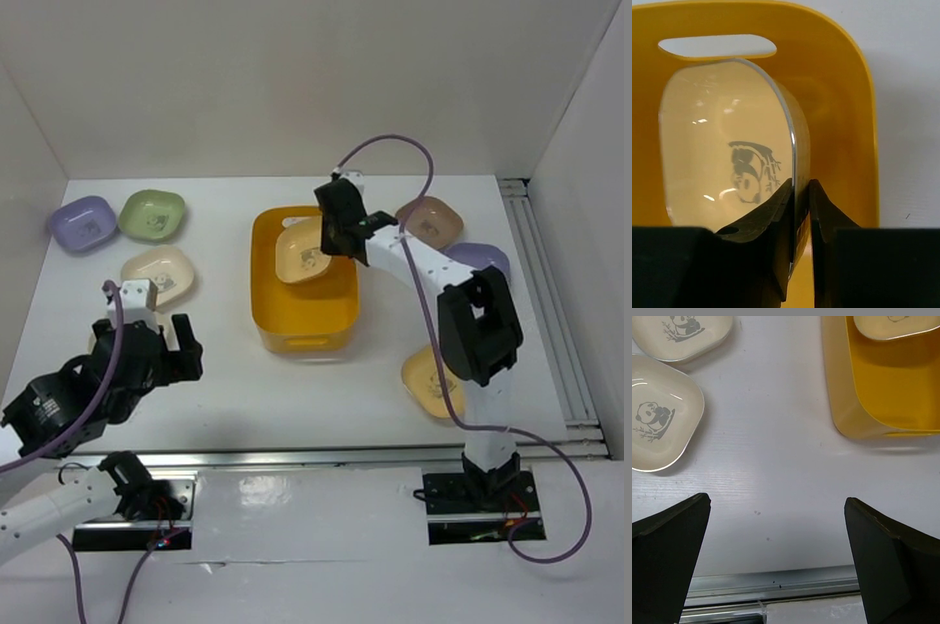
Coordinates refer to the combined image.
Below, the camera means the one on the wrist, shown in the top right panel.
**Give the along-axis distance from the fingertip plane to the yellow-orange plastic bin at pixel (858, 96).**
4.0cm

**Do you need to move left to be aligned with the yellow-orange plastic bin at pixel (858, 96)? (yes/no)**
no

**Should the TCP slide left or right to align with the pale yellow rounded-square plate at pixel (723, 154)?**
left

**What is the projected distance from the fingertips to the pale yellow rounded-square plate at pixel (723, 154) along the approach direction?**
5.7cm

